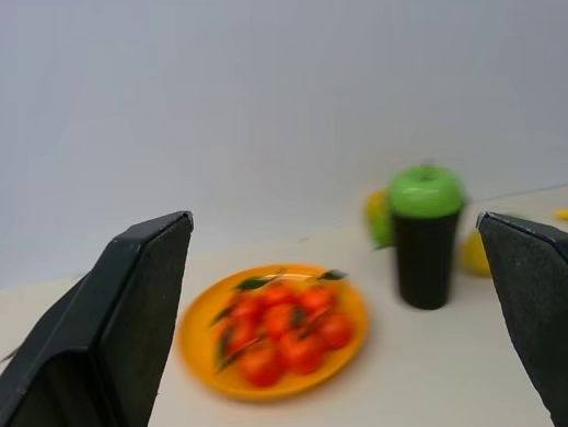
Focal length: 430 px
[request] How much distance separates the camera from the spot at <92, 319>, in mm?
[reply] 63 mm
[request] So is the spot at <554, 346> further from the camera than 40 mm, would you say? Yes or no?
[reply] yes
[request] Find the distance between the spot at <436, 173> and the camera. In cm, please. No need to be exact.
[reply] 41 cm
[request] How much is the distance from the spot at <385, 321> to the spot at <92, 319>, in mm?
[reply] 422 mm
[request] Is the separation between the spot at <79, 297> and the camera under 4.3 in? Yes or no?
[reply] yes
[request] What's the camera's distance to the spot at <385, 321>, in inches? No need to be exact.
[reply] 18 in
